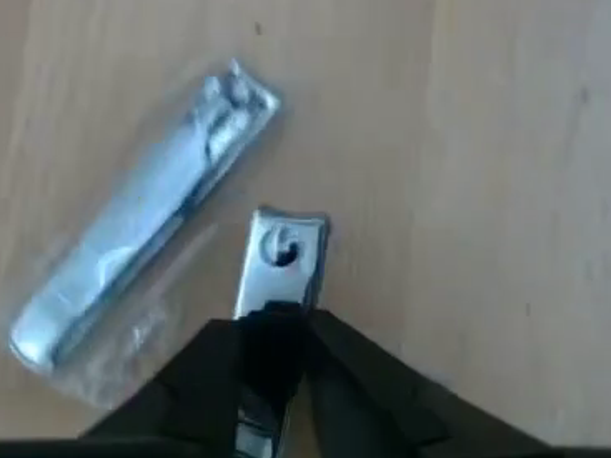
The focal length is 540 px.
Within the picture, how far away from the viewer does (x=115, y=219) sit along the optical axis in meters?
0.10

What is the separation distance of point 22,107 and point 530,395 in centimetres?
11.9

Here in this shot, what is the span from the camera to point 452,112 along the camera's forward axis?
11.7 centimetres

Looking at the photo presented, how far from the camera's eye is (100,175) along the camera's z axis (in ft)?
0.35

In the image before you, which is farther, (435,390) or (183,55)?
(183,55)

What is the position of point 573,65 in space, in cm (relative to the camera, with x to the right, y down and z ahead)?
(5.5, -3.4, 12.1)

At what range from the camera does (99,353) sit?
0.10 m

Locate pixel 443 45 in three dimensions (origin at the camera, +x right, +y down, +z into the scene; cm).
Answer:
(2.8, -3.8, 11.8)

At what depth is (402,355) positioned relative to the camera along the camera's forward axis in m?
0.11

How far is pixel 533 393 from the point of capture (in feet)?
0.37

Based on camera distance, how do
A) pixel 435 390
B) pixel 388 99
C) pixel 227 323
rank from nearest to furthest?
pixel 435 390 < pixel 227 323 < pixel 388 99

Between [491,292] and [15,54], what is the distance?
0.363ft

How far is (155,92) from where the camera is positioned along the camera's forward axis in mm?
110

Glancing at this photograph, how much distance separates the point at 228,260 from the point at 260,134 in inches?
1.07

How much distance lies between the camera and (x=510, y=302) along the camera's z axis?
11.5 centimetres

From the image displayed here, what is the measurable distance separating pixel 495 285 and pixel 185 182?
66mm

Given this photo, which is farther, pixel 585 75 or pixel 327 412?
pixel 585 75
